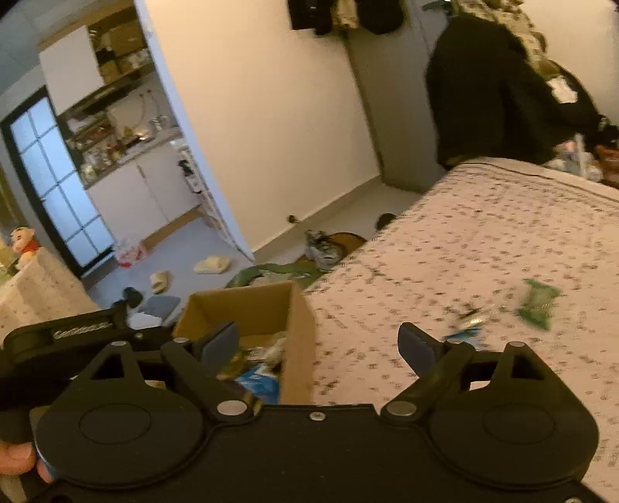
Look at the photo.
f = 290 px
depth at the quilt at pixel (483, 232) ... 41 centimeters.
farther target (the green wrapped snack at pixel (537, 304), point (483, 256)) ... Point (483, 256).
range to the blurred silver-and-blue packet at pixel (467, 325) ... 29 centimeters.
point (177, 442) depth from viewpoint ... 4 centimeters.
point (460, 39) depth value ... 48 centimeters.
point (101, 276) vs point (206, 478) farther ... Point (101, 276).
